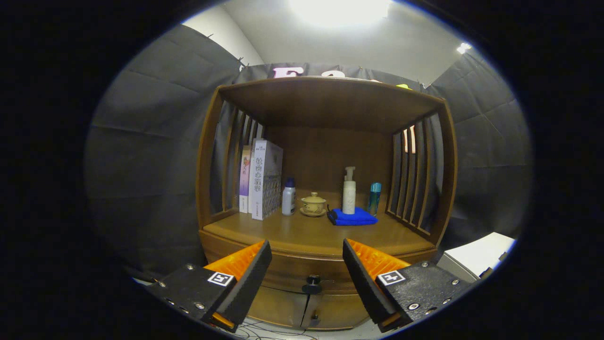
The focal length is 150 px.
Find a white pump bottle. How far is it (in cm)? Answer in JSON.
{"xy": [349, 191], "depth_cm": 48.7}
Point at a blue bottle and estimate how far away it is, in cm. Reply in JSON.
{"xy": [374, 198], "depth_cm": 47.0}
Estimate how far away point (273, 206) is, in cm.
48.7
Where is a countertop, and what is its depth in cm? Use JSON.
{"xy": [302, 231], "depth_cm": 35.4}
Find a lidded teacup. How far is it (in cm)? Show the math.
Location: (314, 205)
Edge pixels: (303, 204), (326, 204)
Span in pixels = 326 - 303 = 23 px
Actual span: about 7.2 cm
Depth = focal length * actual span / span in pixels = 150 * 7.2 / 23 = 47.0 cm
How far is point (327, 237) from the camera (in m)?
0.33
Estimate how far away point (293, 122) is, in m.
0.52
